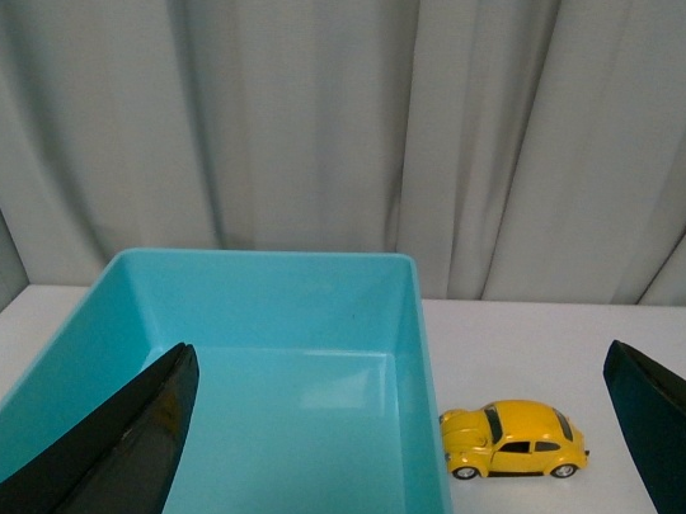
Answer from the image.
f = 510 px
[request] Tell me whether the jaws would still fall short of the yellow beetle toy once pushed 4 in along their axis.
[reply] yes
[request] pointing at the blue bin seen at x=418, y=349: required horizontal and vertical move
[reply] To point right at the blue bin, I need to shift 1.4 in right and 6.0 in down.
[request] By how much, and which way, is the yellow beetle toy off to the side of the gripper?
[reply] With respect to the gripper tips, the lateral displacement of the yellow beetle toy is 4.0 in right.
